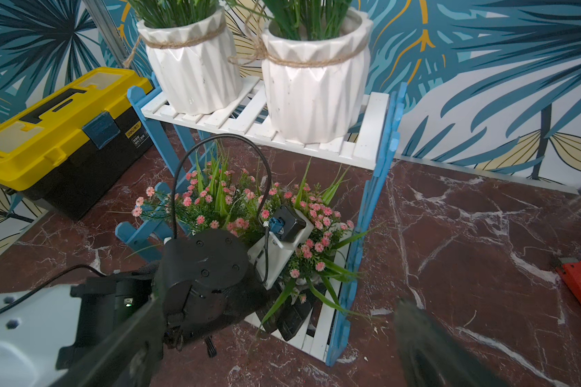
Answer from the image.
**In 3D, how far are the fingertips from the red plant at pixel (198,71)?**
about 21.1 cm

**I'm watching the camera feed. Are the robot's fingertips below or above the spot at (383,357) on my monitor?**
above

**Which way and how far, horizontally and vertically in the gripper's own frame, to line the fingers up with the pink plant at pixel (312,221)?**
4.0 cm right, 8.0 cm down

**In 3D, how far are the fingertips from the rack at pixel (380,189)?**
about 15.8 cm

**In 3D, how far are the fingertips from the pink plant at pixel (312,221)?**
about 19.0 cm

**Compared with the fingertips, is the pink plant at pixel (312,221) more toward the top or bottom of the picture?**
top

